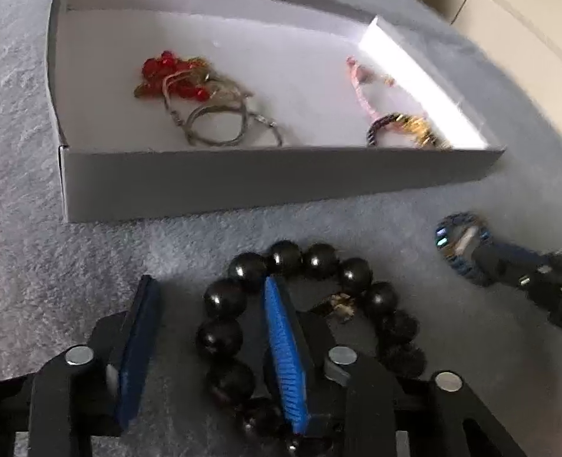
<question>nearer the camera? the point at (314, 365) or the point at (161, 268)
Use a full sentence.</question>
<answer>Of the point at (314, 365) and the point at (161, 268), the camera is closer to the point at (314, 365).</answer>
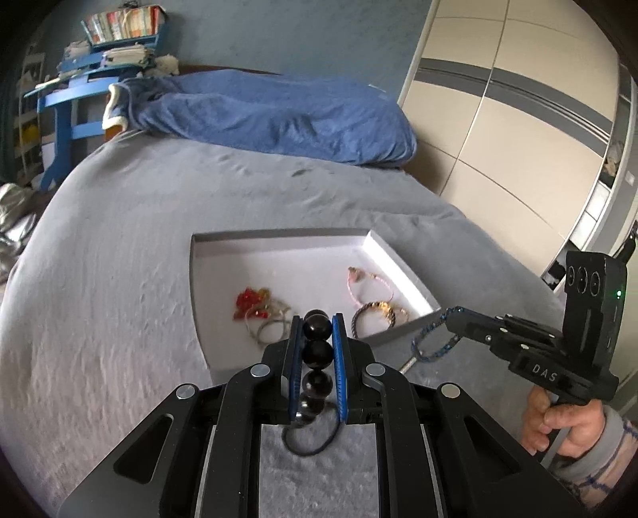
<question>nearer the camera? the point at (265, 266) or the point at (270, 167)
Use a full sentence.</question>
<answer>Of the point at (265, 266) and the point at (270, 167), the camera is closer to the point at (265, 266).</answer>
